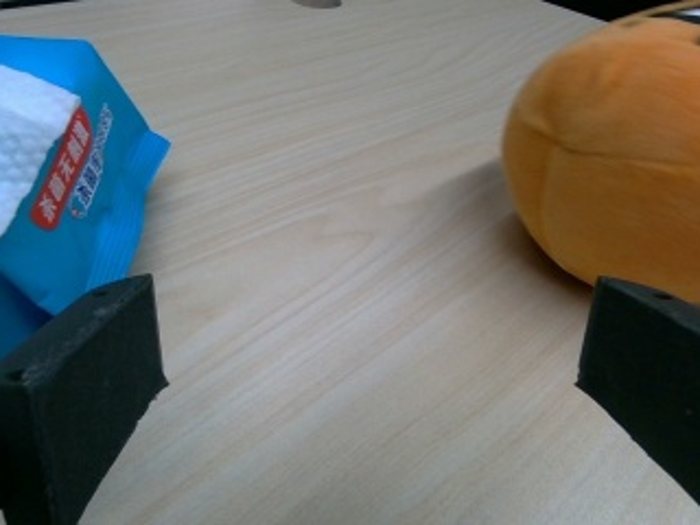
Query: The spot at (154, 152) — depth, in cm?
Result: ~19.6 cm.
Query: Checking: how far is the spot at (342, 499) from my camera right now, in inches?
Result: ~5.1 in.
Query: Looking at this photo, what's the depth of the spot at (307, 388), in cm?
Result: ~15.3 cm.
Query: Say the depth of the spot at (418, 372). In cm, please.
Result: ~16.3 cm.
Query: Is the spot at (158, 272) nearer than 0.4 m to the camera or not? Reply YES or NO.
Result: YES.
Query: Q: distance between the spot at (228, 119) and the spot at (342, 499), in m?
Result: ~0.217 m.
